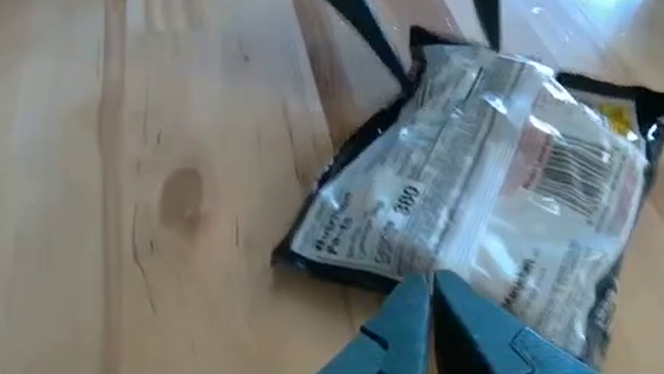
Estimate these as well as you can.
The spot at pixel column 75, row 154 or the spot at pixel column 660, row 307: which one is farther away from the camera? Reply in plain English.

The spot at pixel column 75, row 154 is the farther one.

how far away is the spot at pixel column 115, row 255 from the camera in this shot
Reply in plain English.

About 18.5 cm from the camera.

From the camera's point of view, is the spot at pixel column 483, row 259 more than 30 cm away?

No

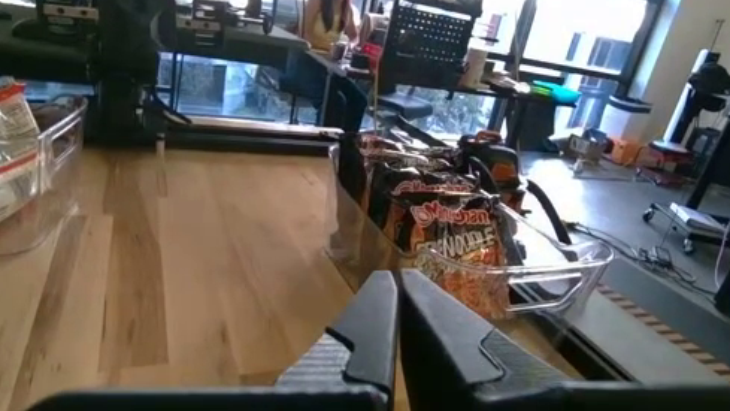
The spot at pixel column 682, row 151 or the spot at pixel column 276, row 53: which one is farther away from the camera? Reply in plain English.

The spot at pixel column 682, row 151 is the farther one.

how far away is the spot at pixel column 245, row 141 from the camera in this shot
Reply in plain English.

About 76.0 cm from the camera.

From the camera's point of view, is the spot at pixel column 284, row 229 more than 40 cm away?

Yes

